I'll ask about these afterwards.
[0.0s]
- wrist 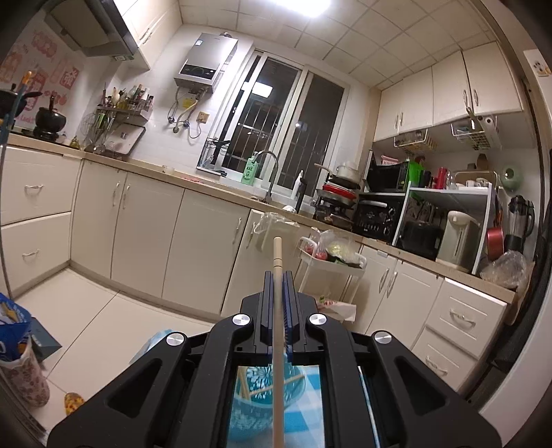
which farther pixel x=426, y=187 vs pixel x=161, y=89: pixel x=161, y=89
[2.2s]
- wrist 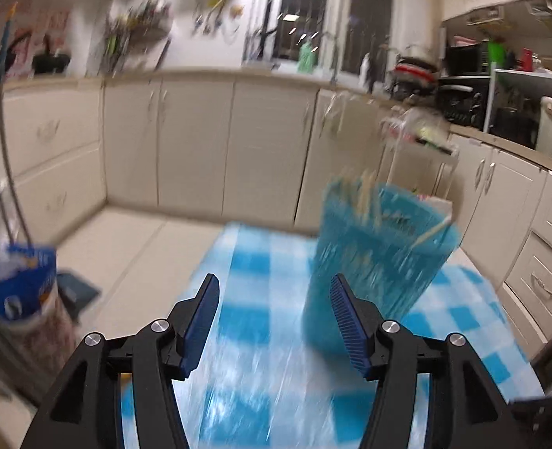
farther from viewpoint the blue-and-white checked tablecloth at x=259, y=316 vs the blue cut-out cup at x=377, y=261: blue-and-white checked tablecloth
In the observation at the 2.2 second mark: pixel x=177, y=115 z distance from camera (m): 1.01
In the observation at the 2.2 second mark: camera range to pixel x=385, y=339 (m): 0.07
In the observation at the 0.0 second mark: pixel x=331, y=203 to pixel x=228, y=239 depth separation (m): 0.48
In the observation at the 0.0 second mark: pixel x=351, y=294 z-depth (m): 1.16
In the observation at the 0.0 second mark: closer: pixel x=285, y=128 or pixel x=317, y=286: pixel x=317, y=286
